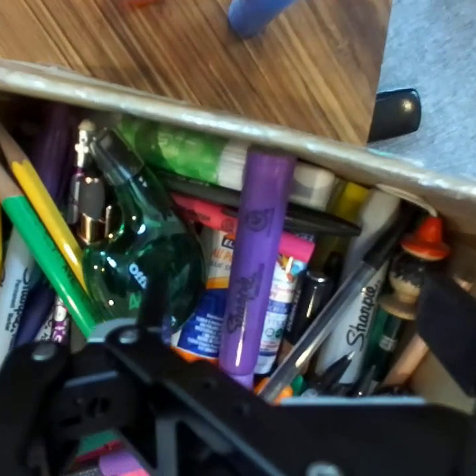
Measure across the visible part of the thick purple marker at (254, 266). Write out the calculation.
True size ≈ 1.6 cm
Opposite edges: (232, 263), (274, 270)
Apparent size = √((274 − 232)² + (270 − 263)²) = 43 px
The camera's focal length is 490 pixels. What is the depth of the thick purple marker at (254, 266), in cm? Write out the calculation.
Distance = focal length × true size / apparent size = 490 × 1.6 / 43 = 18.2 cm
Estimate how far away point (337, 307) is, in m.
0.204
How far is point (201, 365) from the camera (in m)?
0.099
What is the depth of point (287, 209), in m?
0.195
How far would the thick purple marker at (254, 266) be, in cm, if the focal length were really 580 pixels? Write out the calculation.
Distance = focal length × true size / apparent size = 580 × 1.6 / 43 = 21.6 cm
